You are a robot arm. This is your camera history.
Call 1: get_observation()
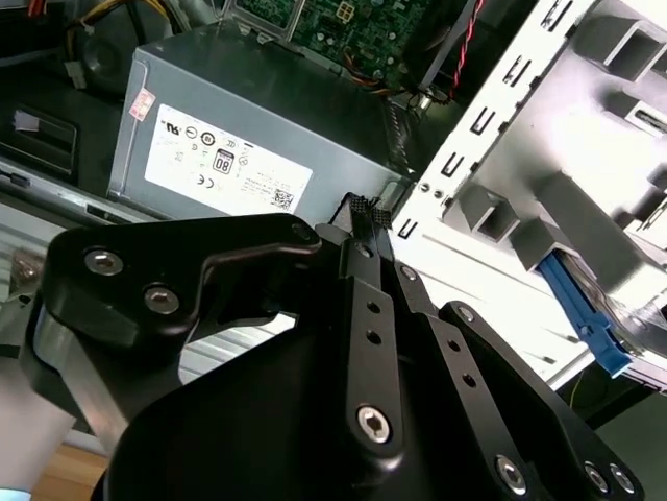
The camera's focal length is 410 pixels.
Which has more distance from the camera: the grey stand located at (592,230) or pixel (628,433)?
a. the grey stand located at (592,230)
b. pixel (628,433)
b.
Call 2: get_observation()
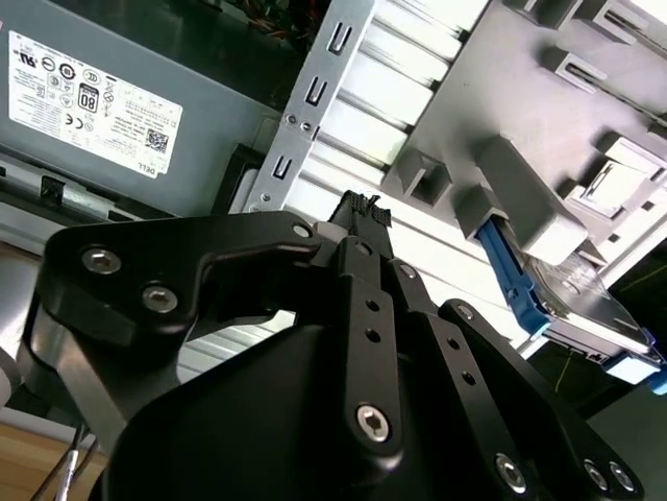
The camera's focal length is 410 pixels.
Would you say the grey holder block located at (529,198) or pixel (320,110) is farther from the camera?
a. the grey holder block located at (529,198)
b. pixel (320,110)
a.
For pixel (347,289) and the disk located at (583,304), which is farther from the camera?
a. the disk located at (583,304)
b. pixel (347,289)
a.
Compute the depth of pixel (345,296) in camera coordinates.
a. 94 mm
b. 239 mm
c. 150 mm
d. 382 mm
a.
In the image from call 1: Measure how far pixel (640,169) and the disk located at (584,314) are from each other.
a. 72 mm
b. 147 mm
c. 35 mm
b.
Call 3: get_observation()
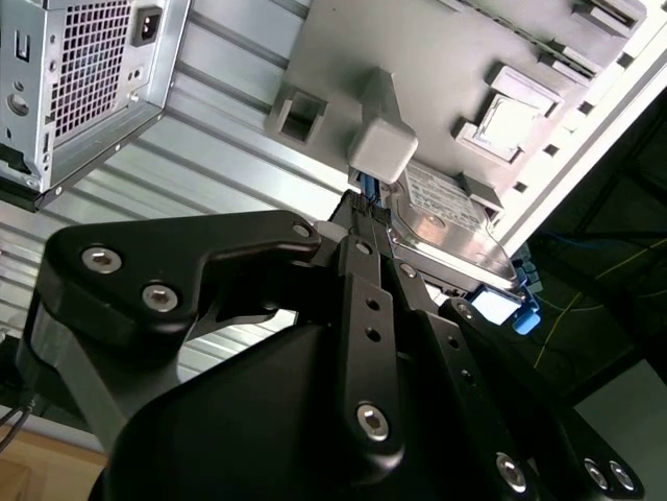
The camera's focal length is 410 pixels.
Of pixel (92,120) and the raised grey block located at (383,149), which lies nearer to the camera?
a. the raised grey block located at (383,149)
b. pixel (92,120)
a.
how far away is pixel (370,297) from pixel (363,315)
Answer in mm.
9 mm.
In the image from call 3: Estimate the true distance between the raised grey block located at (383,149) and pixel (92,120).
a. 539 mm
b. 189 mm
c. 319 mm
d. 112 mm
b.
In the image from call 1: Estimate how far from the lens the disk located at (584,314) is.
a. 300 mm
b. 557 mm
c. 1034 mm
a.
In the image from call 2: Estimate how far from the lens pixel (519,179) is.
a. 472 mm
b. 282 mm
b.
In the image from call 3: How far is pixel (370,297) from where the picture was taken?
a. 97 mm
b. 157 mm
a.
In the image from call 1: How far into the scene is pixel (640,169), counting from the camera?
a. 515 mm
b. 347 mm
b.
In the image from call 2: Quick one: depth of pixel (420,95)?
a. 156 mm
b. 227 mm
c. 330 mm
c.
